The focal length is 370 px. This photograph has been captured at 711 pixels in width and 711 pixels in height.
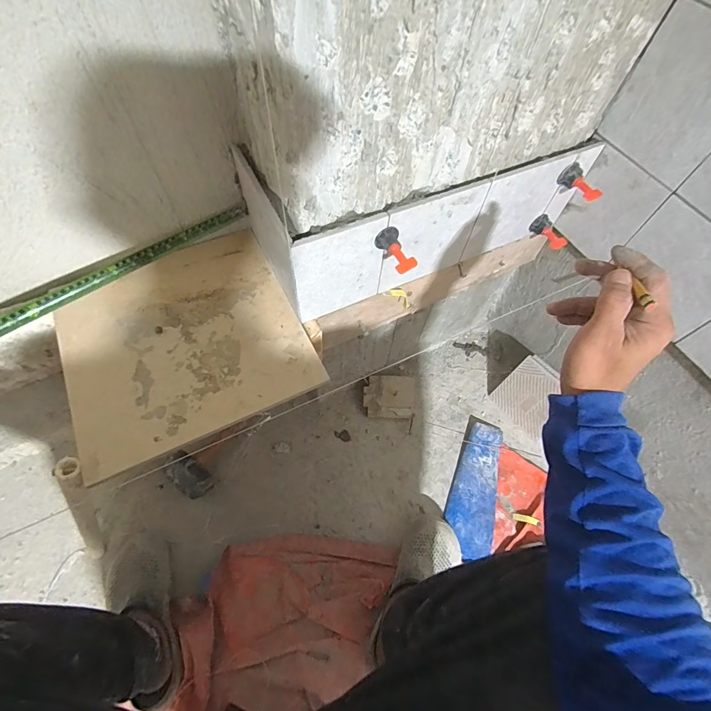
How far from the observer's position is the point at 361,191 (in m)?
0.42

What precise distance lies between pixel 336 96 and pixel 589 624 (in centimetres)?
45.9

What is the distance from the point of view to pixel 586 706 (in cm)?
26.0

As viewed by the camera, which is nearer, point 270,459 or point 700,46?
point 700,46

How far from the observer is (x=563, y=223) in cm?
63.0

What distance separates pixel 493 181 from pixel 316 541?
699mm

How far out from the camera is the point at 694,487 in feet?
2.08

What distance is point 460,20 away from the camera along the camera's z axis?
1.031 ft

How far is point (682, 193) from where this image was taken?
18.47 inches

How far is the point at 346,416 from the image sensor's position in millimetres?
875

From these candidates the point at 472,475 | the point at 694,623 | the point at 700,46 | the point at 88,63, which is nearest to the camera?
the point at 694,623

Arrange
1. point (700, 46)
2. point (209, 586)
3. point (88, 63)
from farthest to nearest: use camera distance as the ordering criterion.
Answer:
point (209, 586), point (700, 46), point (88, 63)

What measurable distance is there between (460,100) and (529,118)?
0.13m

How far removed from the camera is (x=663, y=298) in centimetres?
28.9

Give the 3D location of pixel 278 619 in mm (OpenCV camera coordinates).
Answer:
(-140, 479, 681)

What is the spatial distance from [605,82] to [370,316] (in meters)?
0.42

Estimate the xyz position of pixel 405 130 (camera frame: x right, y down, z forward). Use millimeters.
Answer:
(50, -228, 380)

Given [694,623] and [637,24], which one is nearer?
[694,623]

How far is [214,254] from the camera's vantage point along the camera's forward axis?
0.57 m

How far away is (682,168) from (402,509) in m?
0.70

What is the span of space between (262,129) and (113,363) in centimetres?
33.7

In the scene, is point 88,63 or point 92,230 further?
point 92,230

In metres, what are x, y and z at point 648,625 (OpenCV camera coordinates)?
(0.203, 0.187, 0.259)
